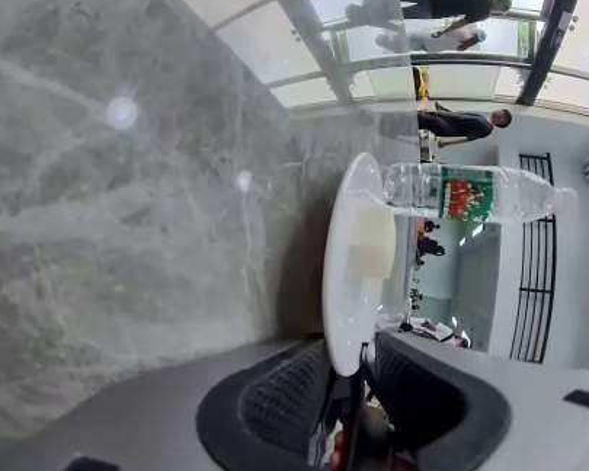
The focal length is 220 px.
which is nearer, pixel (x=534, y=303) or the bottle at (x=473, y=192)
the bottle at (x=473, y=192)
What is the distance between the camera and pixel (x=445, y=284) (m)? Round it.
5.14 meters
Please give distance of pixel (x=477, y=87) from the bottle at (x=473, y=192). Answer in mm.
4992 millimeters
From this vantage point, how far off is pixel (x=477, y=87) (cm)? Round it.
273 centimeters
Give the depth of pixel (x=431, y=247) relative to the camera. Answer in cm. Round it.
337 centimeters
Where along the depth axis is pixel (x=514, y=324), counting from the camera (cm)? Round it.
303 centimeters
